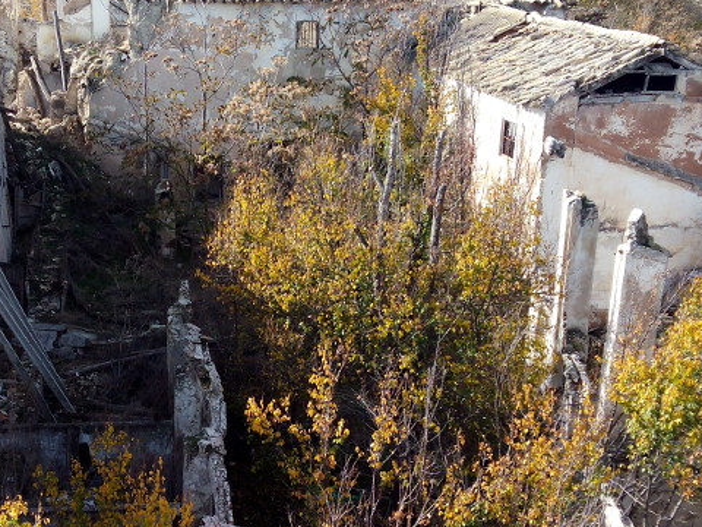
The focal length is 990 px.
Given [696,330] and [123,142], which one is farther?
[123,142]

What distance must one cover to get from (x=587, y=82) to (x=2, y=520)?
1247 cm

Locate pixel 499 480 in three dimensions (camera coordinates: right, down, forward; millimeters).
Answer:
(1516, 2230, 10185)

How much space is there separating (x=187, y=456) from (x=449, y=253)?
467cm

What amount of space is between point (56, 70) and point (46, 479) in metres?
19.9

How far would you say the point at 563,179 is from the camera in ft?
55.5

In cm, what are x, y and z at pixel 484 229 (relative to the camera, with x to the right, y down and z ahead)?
(186, -47, 1408)

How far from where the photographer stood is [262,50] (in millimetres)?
22527

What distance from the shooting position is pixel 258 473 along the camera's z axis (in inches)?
481

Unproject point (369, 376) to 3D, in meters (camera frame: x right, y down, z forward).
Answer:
(0.23, 1.48, 12.89)

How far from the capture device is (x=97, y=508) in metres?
10.7

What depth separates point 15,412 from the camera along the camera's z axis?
14614 millimetres

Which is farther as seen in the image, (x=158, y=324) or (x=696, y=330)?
(x=158, y=324)

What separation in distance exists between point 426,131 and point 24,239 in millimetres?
8945

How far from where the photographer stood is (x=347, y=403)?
12705 millimetres

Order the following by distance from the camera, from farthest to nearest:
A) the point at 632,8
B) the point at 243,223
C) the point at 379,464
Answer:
the point at 632,8, the point at 243,223, the point at 379,464

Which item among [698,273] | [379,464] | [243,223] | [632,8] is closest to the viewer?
[379,464]

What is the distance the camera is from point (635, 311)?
13.0 metres

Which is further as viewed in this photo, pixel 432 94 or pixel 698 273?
pixel 432 94

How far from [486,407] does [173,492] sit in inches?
164

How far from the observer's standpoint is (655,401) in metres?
11.1

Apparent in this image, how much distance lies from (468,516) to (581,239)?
208 inches

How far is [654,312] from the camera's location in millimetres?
13030
